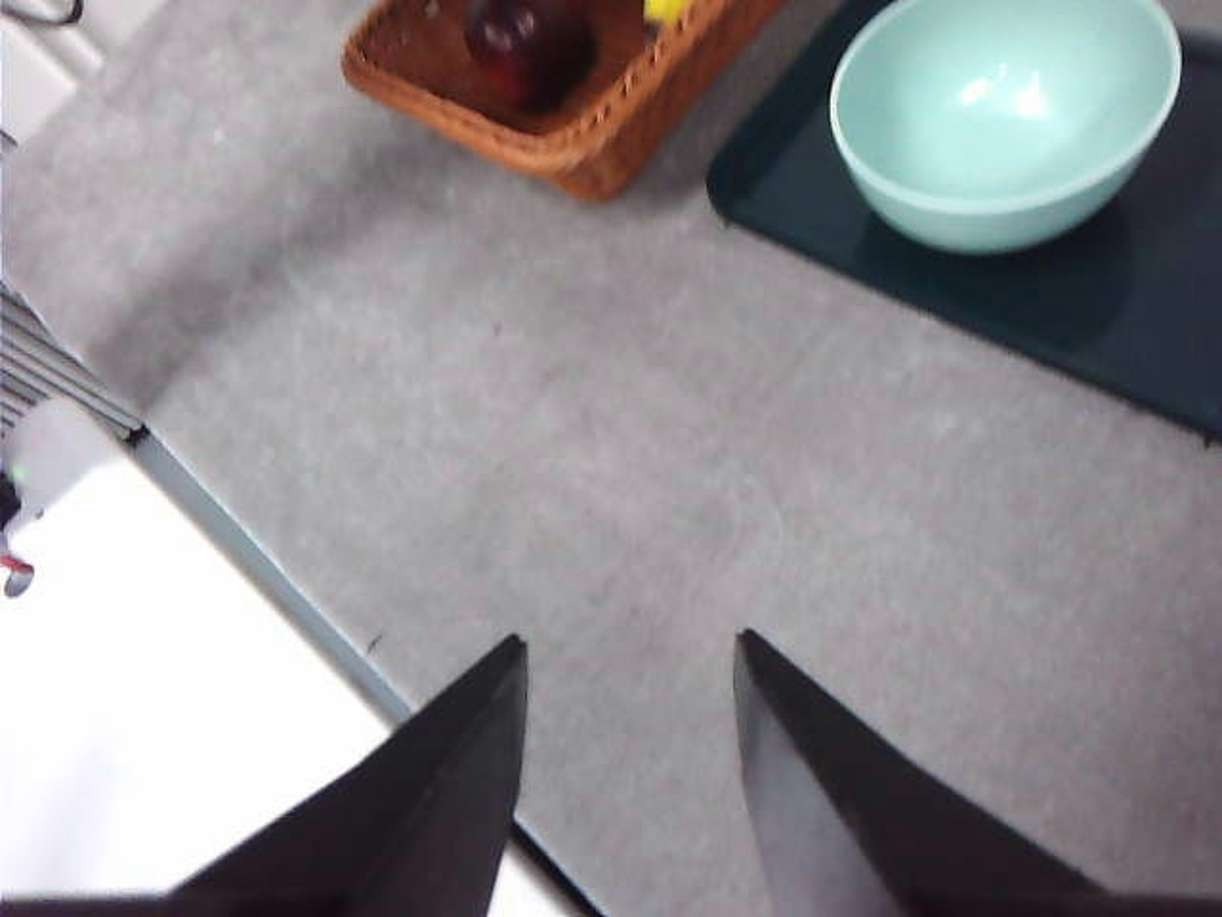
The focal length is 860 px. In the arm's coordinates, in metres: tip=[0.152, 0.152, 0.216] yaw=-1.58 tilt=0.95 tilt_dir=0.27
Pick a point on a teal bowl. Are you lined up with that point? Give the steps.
Teal bowl: at (995, 119)
Going straight down, the gripper lands at: (838, 833)
Gap right in the picture ≈ 0.102 m
Gap up in the picture ≈ 0.279 m
Picture right, in the arm's axes = (cos(yaw), sin(yaw)) = (cos(-1.58), sin(-1.58)) = (-0.009, -1.000)
Picture up, in the arm's axes = (-sin(yaw), cos(yaw)) = (1.000, -0.009)
Move = gap right · picture right + gap up · picture up = 0.102 · (-0.009, -1.000) + 0.279 · (1.000, -0.009) = (0.278, -0.105) m
New position = tip + move = (0.152, 0.152) + (0.278, -0.105) = (0.430, 0.047) m
Distance to move = √(0.278² + (-0.105)²) = 0.297 m
Lined up (within 0.02 m)? 0.297 ≥ 0.02, so no
